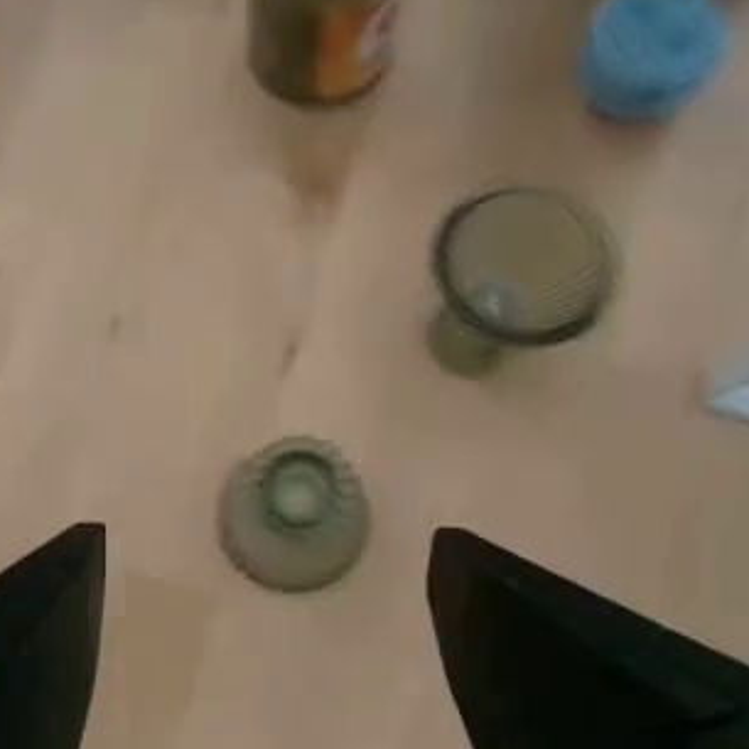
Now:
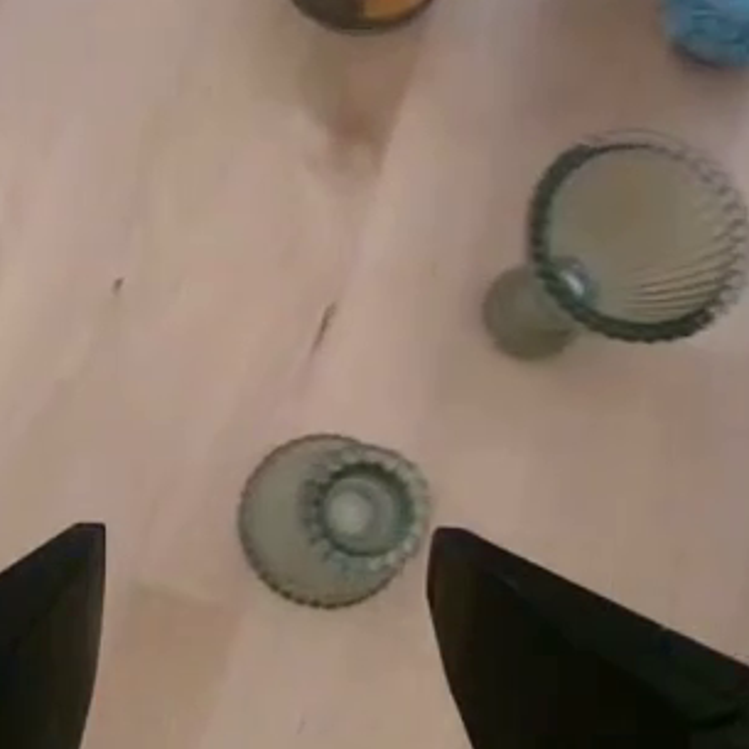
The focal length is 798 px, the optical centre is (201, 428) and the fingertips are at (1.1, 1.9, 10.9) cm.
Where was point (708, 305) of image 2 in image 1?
[590, 315]
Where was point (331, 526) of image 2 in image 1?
[281, 511]
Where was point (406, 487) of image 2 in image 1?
[334, 469]
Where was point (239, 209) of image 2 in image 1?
[218, 256]
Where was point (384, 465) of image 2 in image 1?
[315, 452]
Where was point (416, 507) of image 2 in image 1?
[343, 486]
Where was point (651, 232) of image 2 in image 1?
[538, 259]
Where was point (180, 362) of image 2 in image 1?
[170, 384]
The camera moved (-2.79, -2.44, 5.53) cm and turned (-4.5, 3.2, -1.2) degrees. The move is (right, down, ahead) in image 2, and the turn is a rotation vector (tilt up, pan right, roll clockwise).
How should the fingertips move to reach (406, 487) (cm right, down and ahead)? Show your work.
In image 1: (334, 469)
Lens distortion: small
Corrected for the turn = (334, 469) rotated by (4.5, -3.2, 1.2) degrees = (288, 408)
Disparity in x = 288 − 406 = -118 px
Pixels from centre = 288 − 201 = 87 px
Depth = (focal length × move right − pixels from centre × move ahead) / disparity = (798 × (-2.79) − 87 × 5.53) / (-118) = (-2226.42 − 481.11) / (-118) = -2707.53 / (-118) = 22.9 cm
Right of the camera = (x − centre x) × depth / focal length = (406 − 201) × 22.9 / 798 = 5.9 cm
Down from the camera = (y − centre y) × depth / focal length = (487 − 428) × 22.9 / 798 = 1.7 cm
From the fingertips = (right, down, depth) − fingertips = (5.9, 1.7, 22.9) − (1.1, 1.9, 10.9) = (4.8, -0.2, 12.0) cm
Between the fingers? no
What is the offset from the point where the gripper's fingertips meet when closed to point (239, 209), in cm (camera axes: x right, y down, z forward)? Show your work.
In image 1: (218, 256)
Lens distortion: small
Corrected for the turn = (218, 256) rotated by (4.5, -3.2, 1.2) degrees = (178, 189)
Disparity in x = 178 − 239 = -61 px
Pixels from centre = 178 − 201 = -23 px
Depth = (focal length × move right − pixels from centre × move ahead) / disparity = (798 × (-2.79) − (-23) × 5.53) / (-61) = (-2226.42 − (-127.19)) / (-61) = -2099.23 / (-61) = 34.4 cm
Right of the camera = (x − centre x) × depth / focal length = (239 − 201) × 34.4 / 798 = 1.6 cm
Down from the camera = (y − centre y) × depth / focal length = (209 − 428) × 34.4 / 798 = -9.4 cm
From the fingertips = (right, down, depth) − fingertips = (1.6, -9.4, 34.4) − (1.1, 1.9, 10.9) = (0.5, -11.3, 23.5) cm
Between the fingers? no
